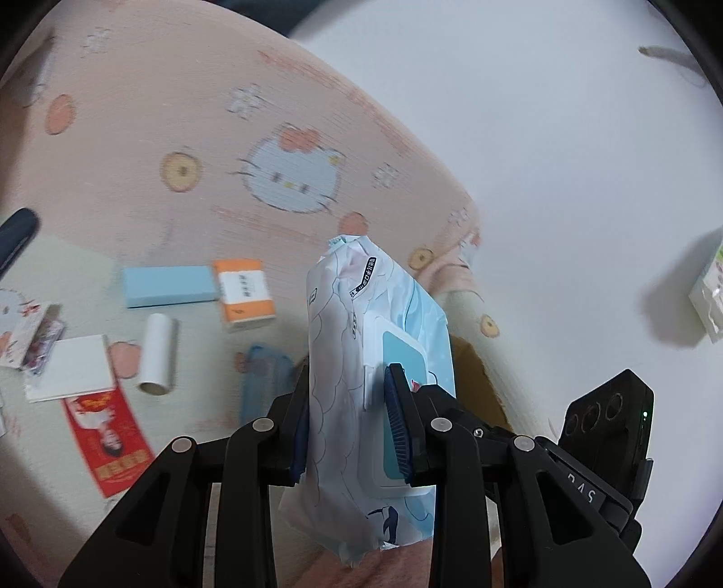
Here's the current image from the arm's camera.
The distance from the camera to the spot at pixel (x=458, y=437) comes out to 2.9 in.
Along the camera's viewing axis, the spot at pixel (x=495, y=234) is 26.6 in out.
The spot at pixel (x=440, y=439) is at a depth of 2.9 in.
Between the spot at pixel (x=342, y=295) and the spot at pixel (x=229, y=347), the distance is 12.0 in.
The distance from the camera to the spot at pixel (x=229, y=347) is 14.1 in.
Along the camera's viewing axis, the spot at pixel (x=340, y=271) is 5.0 in out.
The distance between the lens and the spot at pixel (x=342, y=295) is 4.7 in.
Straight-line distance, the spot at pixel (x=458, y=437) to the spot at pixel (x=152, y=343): 14.1 in.
